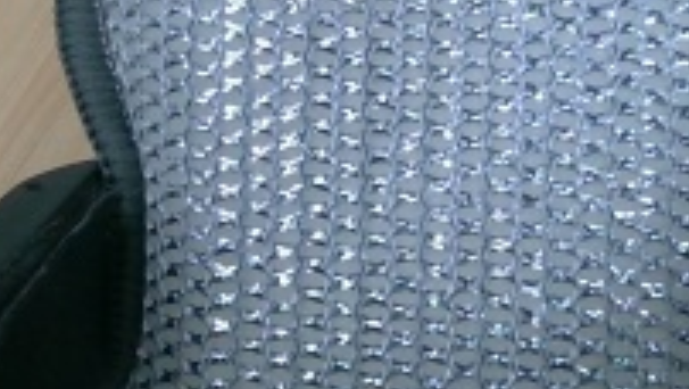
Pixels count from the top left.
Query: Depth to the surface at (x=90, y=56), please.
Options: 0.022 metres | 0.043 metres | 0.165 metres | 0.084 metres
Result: 0.084 metres
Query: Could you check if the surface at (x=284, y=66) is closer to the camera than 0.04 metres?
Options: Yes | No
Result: No
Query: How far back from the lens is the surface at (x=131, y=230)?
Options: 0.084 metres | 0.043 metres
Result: 0.084 metres
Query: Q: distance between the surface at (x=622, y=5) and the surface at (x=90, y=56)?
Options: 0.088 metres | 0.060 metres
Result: 0.060 metres
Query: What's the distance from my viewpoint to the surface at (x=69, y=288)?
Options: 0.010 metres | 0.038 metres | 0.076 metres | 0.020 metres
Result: 0.076 metres
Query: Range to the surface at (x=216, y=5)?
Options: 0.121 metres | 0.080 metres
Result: 0.080 metres
